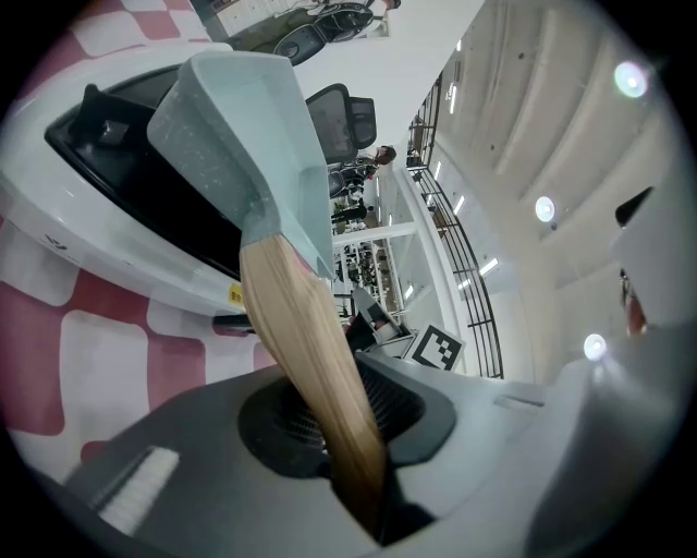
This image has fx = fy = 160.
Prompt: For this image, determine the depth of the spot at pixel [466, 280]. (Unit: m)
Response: 3.747

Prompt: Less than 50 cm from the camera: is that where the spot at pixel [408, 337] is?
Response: Yes

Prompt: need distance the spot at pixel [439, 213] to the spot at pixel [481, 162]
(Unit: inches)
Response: 111.7

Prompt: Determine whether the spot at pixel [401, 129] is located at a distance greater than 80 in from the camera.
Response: Yes

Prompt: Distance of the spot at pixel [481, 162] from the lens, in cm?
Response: 406.8

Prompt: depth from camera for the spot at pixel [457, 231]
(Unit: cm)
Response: 423.1

